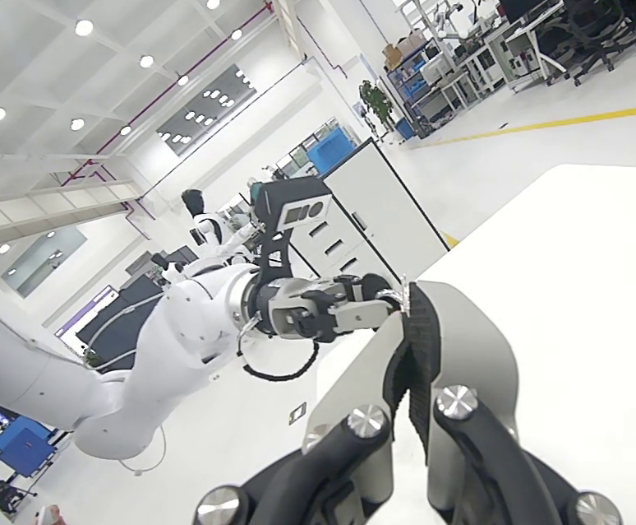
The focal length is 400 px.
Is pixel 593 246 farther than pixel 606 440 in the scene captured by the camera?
Yes

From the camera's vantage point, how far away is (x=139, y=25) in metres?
5.147

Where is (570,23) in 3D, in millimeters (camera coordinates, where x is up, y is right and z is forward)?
(2251, 2343, 3464)

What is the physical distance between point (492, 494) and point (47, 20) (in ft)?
17.356

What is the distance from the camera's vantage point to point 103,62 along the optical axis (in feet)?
17.384

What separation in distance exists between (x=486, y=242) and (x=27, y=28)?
493.4cm

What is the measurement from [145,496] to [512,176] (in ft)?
12.199

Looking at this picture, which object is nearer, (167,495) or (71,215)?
(167,495)

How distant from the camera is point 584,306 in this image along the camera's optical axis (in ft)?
1.160

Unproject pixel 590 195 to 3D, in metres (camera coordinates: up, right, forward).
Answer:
(0.102, 0.395, 0.517)

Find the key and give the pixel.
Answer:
(398, 298)

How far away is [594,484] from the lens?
0.703 feet

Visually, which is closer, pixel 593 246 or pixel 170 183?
pixel 593 246

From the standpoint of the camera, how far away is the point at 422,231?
2143 mm

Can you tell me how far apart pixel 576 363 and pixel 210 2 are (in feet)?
21.320

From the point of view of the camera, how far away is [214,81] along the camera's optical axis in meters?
6.487

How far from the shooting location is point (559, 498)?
0.201ft

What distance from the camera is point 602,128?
98.05 inches
